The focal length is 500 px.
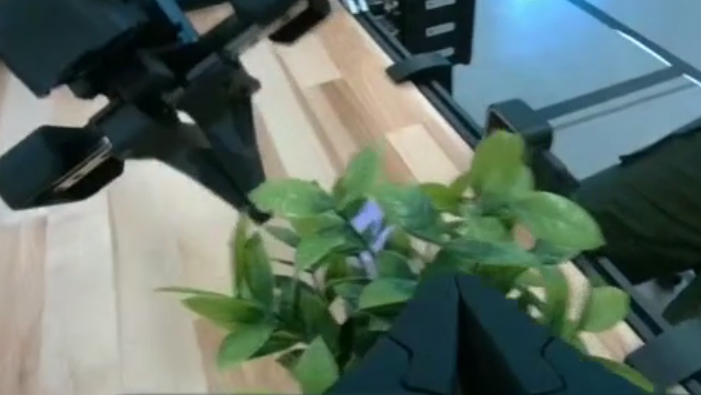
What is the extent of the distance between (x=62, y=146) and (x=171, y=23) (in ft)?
0.266

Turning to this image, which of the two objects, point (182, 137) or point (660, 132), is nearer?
point (182, 137)

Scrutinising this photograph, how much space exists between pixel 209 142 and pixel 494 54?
2022 millimetres

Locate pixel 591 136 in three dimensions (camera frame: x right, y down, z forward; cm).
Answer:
(83.3, -21.4, 164.3)

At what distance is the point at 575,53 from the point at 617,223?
5.121 feet

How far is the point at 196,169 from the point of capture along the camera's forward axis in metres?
0.269

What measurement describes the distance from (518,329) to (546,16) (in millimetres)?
2543

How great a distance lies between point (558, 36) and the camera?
2.143m

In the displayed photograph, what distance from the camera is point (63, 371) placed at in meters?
0.304

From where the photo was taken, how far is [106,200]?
408 mm

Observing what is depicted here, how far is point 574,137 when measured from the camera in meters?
1.648

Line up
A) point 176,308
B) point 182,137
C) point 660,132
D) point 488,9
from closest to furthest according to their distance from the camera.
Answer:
1. point 182,137
2. point 176,308
3. point 660,132
4. point 488,9

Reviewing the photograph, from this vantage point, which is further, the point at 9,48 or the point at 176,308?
the point at 176,308

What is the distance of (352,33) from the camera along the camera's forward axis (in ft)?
1.831

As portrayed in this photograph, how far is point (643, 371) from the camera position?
24.5cm

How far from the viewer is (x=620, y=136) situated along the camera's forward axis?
1624mm

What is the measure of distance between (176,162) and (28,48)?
7.9 centimetres

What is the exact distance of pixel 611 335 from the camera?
0.264 m

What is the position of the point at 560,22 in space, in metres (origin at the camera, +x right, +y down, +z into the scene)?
(0.975, -0.817, 2.233)

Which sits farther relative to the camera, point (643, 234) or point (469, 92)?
point (469, 92)

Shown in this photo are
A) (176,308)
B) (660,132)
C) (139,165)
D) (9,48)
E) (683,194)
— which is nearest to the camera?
(9,48)

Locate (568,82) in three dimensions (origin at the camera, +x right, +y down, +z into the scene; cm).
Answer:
(85.6, -45.5, 188.4)

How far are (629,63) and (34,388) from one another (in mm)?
2202
